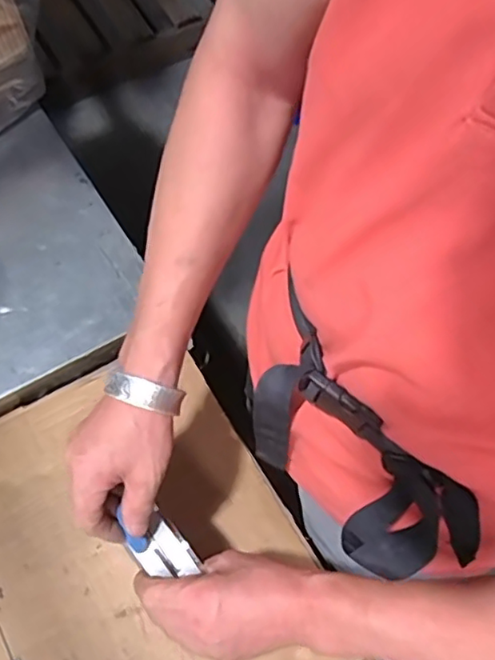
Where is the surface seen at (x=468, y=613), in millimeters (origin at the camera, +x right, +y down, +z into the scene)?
(134, 174, 367)

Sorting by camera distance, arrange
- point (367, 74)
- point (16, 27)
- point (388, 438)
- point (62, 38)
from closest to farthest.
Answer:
point (367, 74), point (388, 438), point (16, 27), point (62, 38)

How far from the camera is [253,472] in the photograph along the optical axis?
2.132ft

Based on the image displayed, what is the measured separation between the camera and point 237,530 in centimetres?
61.6

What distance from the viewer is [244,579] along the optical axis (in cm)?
43.9

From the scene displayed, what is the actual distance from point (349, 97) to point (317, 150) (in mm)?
51

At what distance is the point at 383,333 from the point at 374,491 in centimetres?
16.6

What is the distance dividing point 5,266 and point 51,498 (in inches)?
11.11

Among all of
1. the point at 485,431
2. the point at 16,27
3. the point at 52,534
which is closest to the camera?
the point at 485,431

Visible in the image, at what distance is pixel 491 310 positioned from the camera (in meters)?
0.286

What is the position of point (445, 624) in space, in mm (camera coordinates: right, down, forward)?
(121, 182, 369)

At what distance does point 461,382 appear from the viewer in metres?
0.321

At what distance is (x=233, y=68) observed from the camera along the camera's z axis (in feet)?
1.341

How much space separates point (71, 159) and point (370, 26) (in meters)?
0.595

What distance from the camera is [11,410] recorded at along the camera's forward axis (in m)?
0.659

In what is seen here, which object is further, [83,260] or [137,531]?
[83,260]

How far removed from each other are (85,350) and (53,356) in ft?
0.119

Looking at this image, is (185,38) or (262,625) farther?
(185,38)

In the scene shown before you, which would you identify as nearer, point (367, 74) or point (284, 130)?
point (367, 74)

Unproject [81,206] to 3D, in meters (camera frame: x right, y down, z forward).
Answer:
(-0.206, -0.151, 0.750)

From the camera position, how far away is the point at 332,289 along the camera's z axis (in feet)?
1.191

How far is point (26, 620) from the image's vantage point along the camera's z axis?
55.5 centimetres
